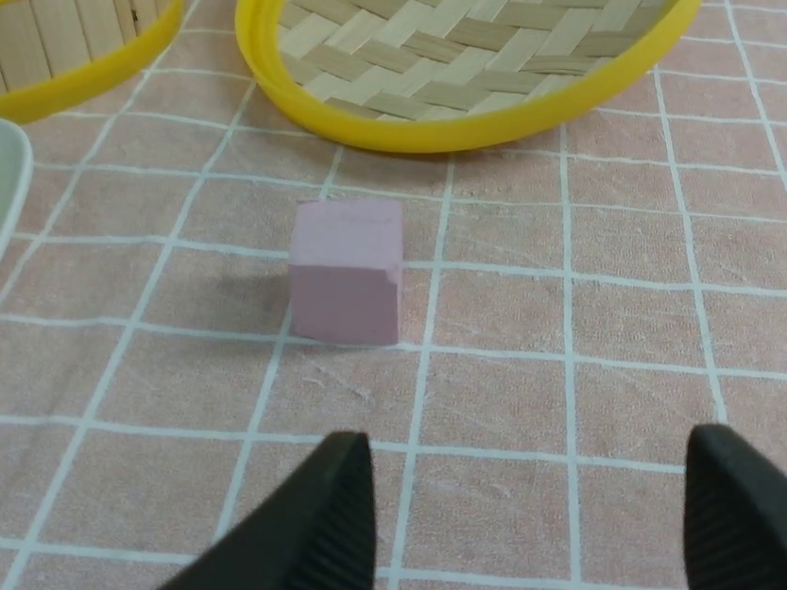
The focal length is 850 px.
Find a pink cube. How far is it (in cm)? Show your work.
Location: (347, 237)
Endpoints: (346, 200), (346, 344)
Span in the image = 344 - 200 = 144 px
Physical span ≈ 4.8 cm
Distance from the camera = focal length * physical span / span in the image = 850 * 4.8 / 144 = 28.3 cm
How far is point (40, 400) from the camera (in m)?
0.262
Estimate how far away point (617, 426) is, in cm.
26.8
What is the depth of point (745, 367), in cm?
28.9
